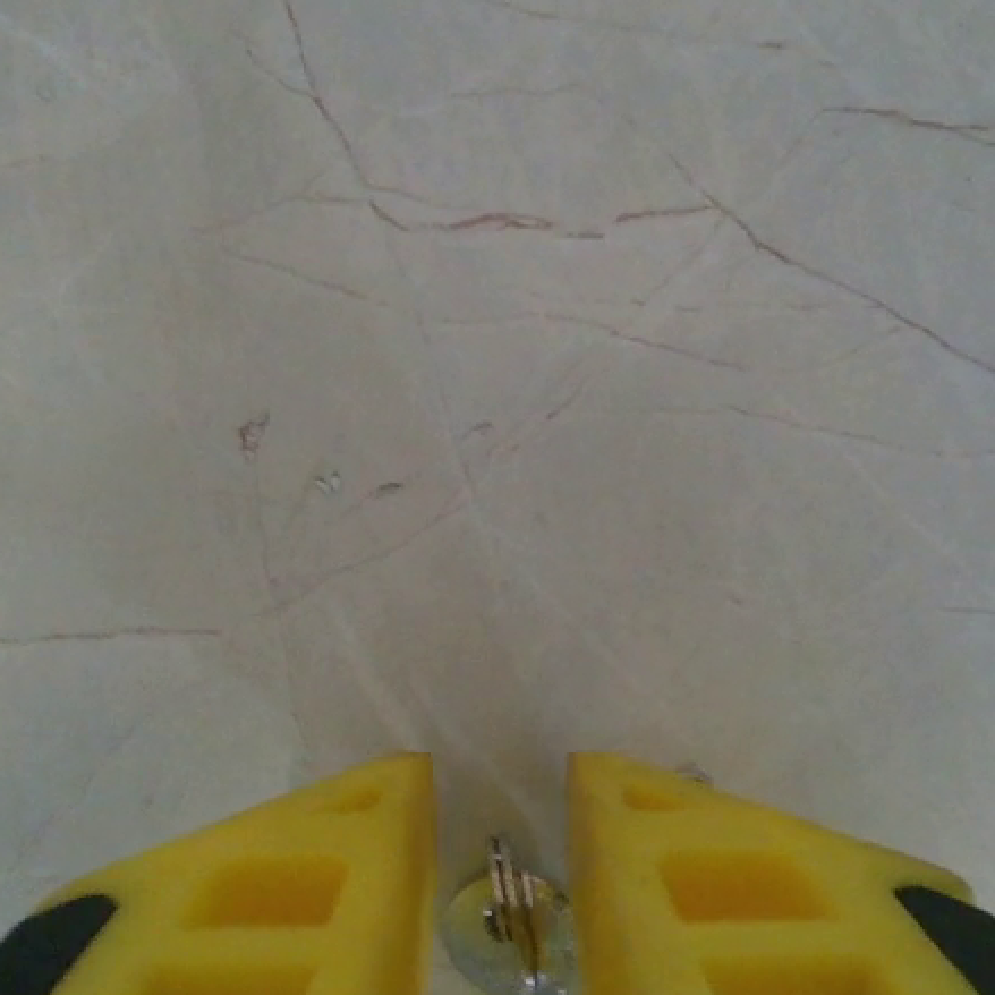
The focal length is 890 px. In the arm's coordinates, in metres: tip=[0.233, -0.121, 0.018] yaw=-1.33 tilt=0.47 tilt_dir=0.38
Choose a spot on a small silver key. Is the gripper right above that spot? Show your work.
Small silver key: pixel (511, 919)
Spot straight below the gripper: (501, 791)
Offset right in the image ≈ 0.001 m
Offset up in the image ≈ -0.014 m
Image right, in the arm's axes = (cos(yaw), sin(yaw)) = (cos(-1.33), sin(-1.33)) = (0.238, -0.971)
Image up, in the arm's axes = (-sin(yaw), cos(yaw)) = (0.971, 0.238)
Move = offset right × image right + offset up × image up = 0.001 × (0.238, -0.971) + (-0.014) × (0.971, 0.238) = (-0.013, -0.004) m
Goal = tip + move = (0.233, -0.121) + (-0.013, -0.004) = (0.220, -0.125) m
Distance to move = √((-0.013)² + (-0.004)²) = 0.014 m
Lined up (within 0.02 m)? 0.014 < 0.02, so yes
